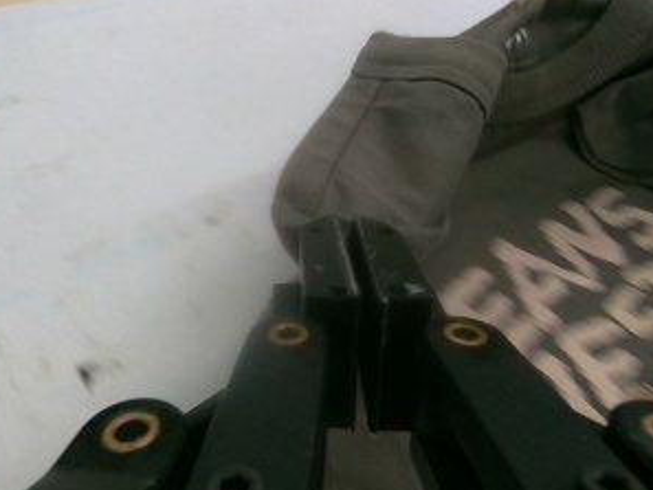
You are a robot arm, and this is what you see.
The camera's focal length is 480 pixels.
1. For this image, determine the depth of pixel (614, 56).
About 223 millimetres from the camera.
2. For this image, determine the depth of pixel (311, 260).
About 93 millimetres from the camera.
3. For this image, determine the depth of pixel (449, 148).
About 192 millimetres from the camera.
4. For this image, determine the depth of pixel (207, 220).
About 197 millimetres from the camera.
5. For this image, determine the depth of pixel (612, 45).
About 220 millimetres from the camera.
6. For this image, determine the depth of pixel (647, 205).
About 245 millimetres from the camera.
